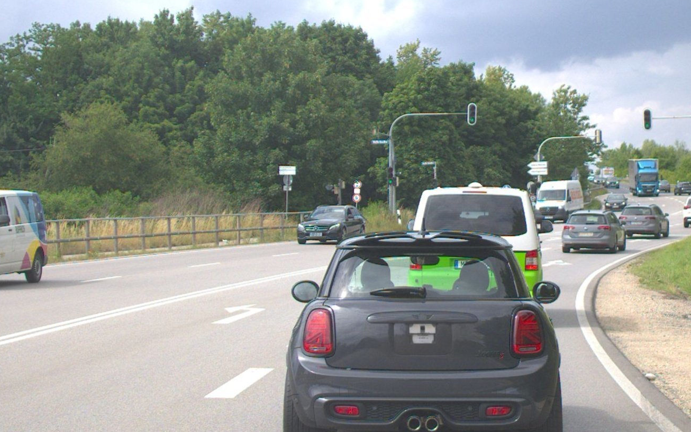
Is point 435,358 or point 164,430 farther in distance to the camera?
point 164,430

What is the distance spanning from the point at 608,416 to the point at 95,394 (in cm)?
447

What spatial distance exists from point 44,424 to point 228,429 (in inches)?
55.1

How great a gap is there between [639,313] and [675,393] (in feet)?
45.9

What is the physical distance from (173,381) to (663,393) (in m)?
4.48

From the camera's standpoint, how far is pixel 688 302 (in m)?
33.1

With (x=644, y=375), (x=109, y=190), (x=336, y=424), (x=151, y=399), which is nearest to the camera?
(x=336, y=424)

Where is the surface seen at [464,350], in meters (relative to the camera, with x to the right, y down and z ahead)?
(0.70, 0.79, 10.69)

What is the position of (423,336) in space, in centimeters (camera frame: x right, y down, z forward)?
(45, 70, 1054)

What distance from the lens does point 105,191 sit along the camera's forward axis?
7866 cm

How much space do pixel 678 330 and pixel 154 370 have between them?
10.4 meters

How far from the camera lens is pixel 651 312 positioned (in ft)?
96.4

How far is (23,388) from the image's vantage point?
16.0 m

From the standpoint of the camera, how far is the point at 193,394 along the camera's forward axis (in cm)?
1555

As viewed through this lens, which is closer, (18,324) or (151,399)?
(151,399)

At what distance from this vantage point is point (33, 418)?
13605mm

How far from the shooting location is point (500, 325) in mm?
10440

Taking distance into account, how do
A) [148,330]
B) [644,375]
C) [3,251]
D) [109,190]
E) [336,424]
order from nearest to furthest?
[336,424] < [644,375] < [148,330] < [3,251] < [109,190]

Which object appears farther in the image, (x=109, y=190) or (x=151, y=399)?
(x=109, y=190)

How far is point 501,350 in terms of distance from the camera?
34.9 ft

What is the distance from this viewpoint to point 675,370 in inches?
750

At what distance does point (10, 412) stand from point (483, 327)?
5.00 metres

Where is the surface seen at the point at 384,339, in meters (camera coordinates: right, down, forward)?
(0.23, 0.71, 10.57)
